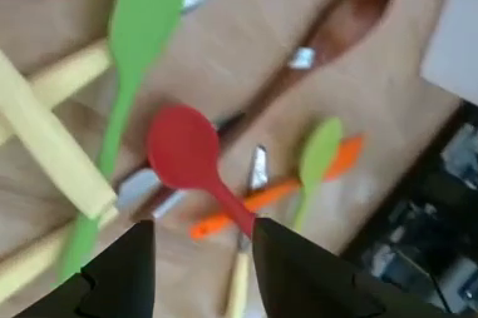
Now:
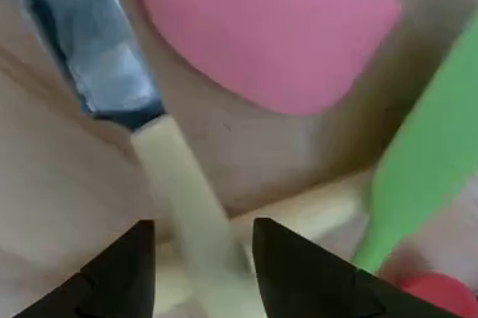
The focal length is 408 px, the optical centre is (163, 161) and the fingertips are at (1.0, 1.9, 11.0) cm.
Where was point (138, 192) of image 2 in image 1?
out of view
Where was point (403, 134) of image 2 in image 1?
[120, 0]
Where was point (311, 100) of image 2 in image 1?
out of view
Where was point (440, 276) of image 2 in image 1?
[188, 109]
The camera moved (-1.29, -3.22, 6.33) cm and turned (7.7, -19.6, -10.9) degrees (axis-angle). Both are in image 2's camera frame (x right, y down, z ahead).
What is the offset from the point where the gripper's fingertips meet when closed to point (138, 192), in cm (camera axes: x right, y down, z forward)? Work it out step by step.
Match in image 1: out of view, so can't triangulate
Depth ~ 11.1 cm
Right of the camera = (x - centre x) * depth / focal length = (138 - 163) * 11.1 / 408 = -0.7 cm
Down from the camera = (y - centre y) * depth / focal length = (192 - 161) * 11.1 / 408 = 0.8 cm
From the fingertips = (right, down, depth) - fingertips = (-0.7, 0.8, 11.1) - (1.0, 1.9, 11.0) = (-1.7, -1.1, 0.1) cm
Would closing now pinch that exact spot? yes
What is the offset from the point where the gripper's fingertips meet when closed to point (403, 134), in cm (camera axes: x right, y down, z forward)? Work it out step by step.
Match in image 1: (120, 0)
Lens distortion: small
Without the rotation = (120, 0) rotated by (-7.7, 19.6, 10.9) degrees = (286, 65)
Parallax in x = 286 - 403 = -117 px
Pixels from centre = 286 - 163 = 123 px
Depth = (focal length * move right - pixels from centre * move ahead) / parallax = (408 * (-1.29) - 123 * 6.33) / (-117) = (-526.32 - 778.59) / (-117) = -1304.91 / (-117) = 11.2 cm
Right of the camera = (x - centre x) * depth / focal length = (403 - 163) * 11.2 / 408 = 6.6 cm
Down from the camera = (y - centre y) * depth / focal length = (134 - 161) * 11.2 / 408 = -0.7 cm
From the fingertips = (right, down, depth) - fingertips = (6.6, -0.7, 11.2) - (1.0, 1.9, 11.0) = (5.6, -2.6, 0.2) cm
Would closing now pinch that exact spot? no
